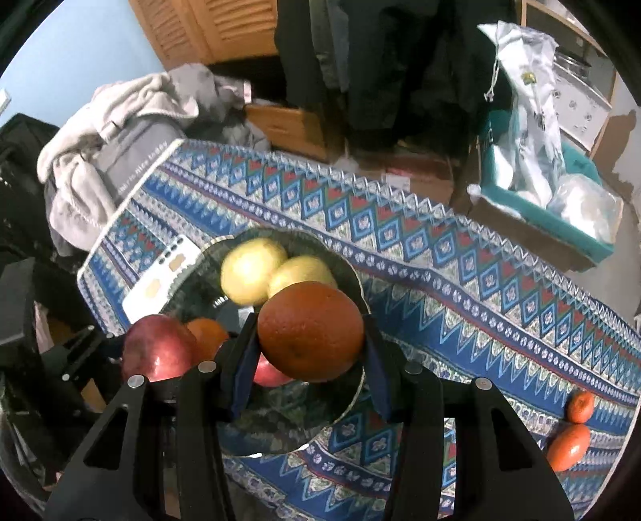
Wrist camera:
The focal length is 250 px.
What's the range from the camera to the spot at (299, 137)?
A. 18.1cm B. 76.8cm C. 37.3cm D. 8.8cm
B. 76.8cm

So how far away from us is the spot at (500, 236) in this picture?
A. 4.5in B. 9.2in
B. 9.2in

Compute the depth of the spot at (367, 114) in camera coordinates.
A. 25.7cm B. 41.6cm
B. 41.6cm

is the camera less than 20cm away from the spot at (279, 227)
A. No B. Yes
A. No

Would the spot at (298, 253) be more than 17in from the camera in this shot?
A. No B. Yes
A. No

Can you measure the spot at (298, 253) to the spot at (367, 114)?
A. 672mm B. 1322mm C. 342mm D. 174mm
C. 342mm

